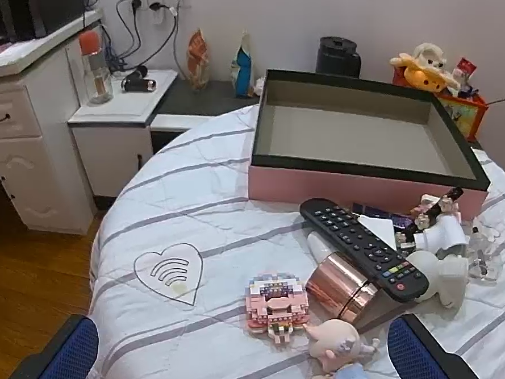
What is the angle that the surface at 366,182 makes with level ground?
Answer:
84 degrees
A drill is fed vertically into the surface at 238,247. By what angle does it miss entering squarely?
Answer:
0 degrees
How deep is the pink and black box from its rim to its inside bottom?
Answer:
53 millimetres
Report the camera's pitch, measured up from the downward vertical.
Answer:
48 degrees
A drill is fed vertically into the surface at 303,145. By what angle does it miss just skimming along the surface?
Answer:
89 degrees
